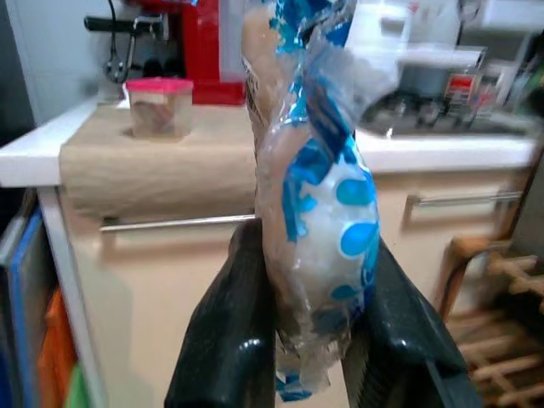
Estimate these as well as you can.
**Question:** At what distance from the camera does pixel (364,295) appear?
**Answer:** 0.062 m

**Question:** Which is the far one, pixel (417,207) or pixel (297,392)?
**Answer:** pixel (417,207)

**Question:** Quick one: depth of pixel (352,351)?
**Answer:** 0.069 m

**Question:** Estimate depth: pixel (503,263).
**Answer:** 0.543 m

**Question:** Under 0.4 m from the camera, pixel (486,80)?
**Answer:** no

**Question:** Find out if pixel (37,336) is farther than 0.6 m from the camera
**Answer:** no

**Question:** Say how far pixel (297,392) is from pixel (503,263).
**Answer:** 0.576 m

